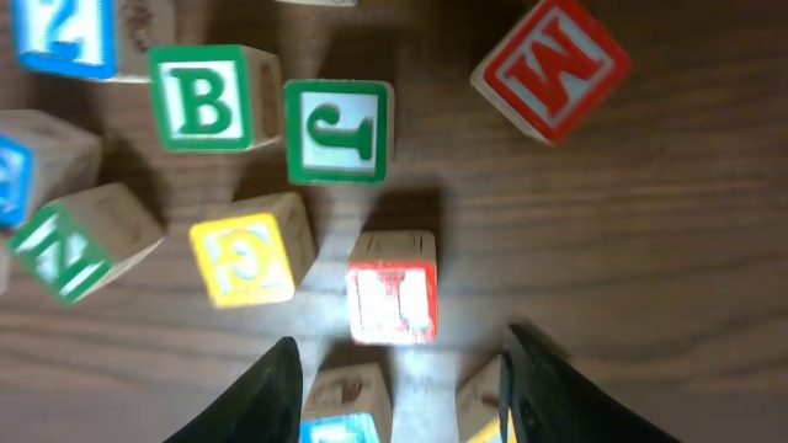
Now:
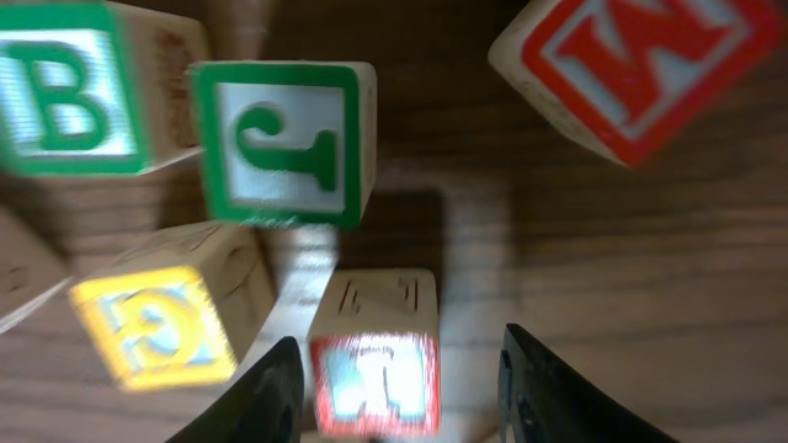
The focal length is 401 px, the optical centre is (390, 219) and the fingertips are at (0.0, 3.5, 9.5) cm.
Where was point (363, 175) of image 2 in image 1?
[388, 151]
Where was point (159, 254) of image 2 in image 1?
[244, 208]
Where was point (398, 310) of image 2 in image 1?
[408, 250]
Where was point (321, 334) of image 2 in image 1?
[355, 265]
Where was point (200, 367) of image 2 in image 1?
[269, 289]
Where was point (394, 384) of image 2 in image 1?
[405, 302]
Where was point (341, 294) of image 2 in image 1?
[368, 242]
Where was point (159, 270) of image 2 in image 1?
[248, 215]
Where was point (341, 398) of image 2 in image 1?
[367, 313]
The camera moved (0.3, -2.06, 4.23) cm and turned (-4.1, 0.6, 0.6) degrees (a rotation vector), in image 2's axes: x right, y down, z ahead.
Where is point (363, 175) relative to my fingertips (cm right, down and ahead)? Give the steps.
Match in image 1: (388, 151)
Lens distortion: small
Without the rotation = (388, 151) rotated by (4.1, -0.6, -0.6) degrees = (383, 121)
Shift in y = 121 − 175 = -54 px
Pixels from centre = 121 − 219 = -98 px
Depth = (focal length × move down − pixels from centre × move ahead) ÷ shift = (401 × (-2.06) − (-98) × 4.23) ÷ (-54) = (-826.06 − (-414.54)) ÷ (-54) = -411.52 ÷ (-54) = 7.6 cm
Right of the camera = (x − centre x) × depth ÷ focal length = (363 − 390) × 7.6 ÷ 401 = -0.5 cm
Down from the camera = (y − centre y) × depth ÷ focal length = (175 − 219) × 7.6 ÷ 401 = -0.8 cm
Offset = (right, down, depth) − fingertips = (-0.5, -0.8, 7.6) − (0.0, 3.5, 9.5) = (-0.5, -4.3, -1.9) cm
If I closed now, would that point be between the fingertips? no
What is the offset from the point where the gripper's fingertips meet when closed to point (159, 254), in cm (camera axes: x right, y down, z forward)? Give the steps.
Match in image 1: (244, 208)
Lens distortion: small
Without the rotation = (244, 208) rotated by (4.1, -0.6, -0.6) degrees = (238, 181)
Shift in x = 238 − 159 = 79 px
Pixels from centre = 238 − 390 = -152 px
Depth = (focal length × move right − pixels from centre × move ahead) ÷ shift = (401 × 0.3 − (-152) × 4.23) ÷ 79 = (120.3 − (-642.96)) ÷ 79 = 763.26 ÷ 79 = 9.7 cm
Right of the camera = (x − centre x) × depth ÷ focal length = (159 − 390) × 9.7 ÷ 401 = -5.6 cm
Down from the camera = (y − centre y) × depth ÷ focal length = (254 − 219) × 9.7 ÷ 401 = 0.8 cm
Offset = (right, down, depth) − fingertips = (-5.6, 0.8, 9.7) − (0.0, 3.5, 9.5) = (-5.6, -2.7, 0.2) cm
If I closed now, would that point be between the fingertips? no
